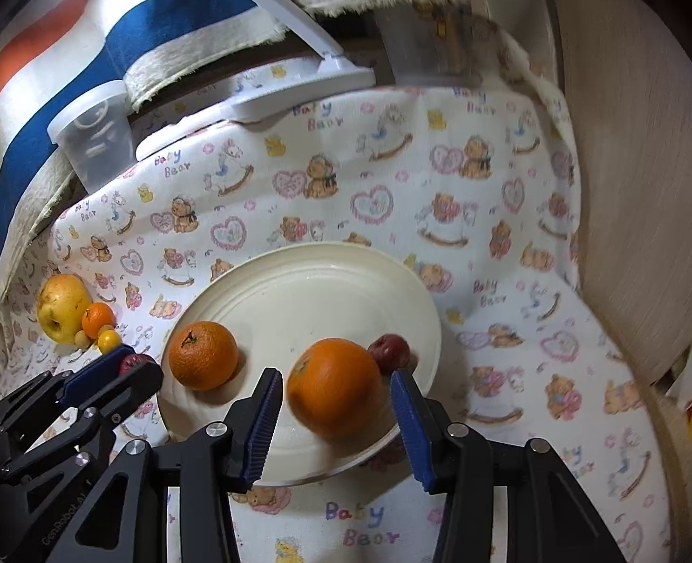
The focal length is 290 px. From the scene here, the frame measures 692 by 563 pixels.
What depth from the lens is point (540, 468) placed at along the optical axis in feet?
0.17

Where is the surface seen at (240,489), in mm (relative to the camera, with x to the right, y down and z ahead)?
(-28, 56, 58)

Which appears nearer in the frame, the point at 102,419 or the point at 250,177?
the point at 102,419

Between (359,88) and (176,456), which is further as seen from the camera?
(359,88)

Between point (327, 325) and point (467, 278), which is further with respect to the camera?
point (467, 278)

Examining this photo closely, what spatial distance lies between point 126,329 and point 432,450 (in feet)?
1.07

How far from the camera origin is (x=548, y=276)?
0.769ft

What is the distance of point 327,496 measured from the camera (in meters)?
0.12

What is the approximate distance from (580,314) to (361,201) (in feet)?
0.71

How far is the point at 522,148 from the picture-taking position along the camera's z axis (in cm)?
20.2

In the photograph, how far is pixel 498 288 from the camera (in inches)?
9.21

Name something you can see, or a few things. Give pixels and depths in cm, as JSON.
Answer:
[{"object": "orange", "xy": [204, 355], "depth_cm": 15.8}, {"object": "cream plate", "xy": [313, 276], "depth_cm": 23.9}]

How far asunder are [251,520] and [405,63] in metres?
0.35

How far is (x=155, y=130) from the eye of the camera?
271 mm

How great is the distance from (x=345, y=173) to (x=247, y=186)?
0.271ft

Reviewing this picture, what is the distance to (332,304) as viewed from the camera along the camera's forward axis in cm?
21.4

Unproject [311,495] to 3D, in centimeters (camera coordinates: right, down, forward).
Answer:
(-1.7, 11.1, 11.8)

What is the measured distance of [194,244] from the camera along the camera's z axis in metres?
0.25
